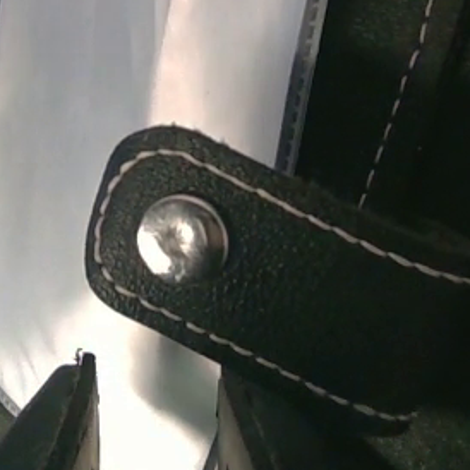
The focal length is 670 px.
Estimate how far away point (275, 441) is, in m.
0.069
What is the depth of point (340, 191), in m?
0.088
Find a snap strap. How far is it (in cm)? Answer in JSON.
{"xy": [285, 268], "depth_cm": 6.4}
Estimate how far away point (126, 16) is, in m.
0.101
